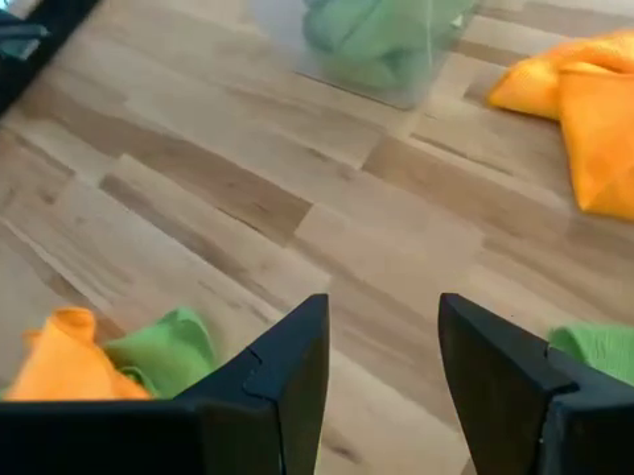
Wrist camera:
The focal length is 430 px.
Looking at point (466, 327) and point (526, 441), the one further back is point (466, 327).
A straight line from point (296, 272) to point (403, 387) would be 12.0 cm long.
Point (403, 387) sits 28.3 cm from the camera.
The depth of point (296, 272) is 34.4 cm.
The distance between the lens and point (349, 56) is 34.0 cm.
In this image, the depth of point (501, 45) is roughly 35.2 cm.
